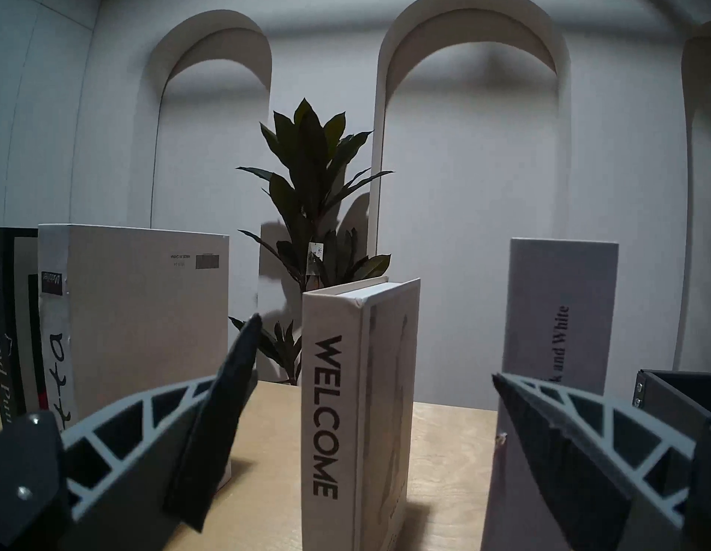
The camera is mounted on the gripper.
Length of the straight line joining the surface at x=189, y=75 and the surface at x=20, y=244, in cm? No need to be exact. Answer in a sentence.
The direct distance between the surface at x=189, y=75 and the surface at x=20, y=244 works out to 209 cm.
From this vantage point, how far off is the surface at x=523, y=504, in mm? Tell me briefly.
The surface at x=523, y=504 is at a depth of 140 mm.
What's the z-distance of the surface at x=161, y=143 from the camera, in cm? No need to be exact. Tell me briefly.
The surface at x=161, y=143 is at a depth of 197 cm.
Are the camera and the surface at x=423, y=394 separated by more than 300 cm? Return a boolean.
false
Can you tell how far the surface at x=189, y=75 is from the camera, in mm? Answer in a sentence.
The distance between the lens and the surface at x=189, y=75 is 1914 mm.
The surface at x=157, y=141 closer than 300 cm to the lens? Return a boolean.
true
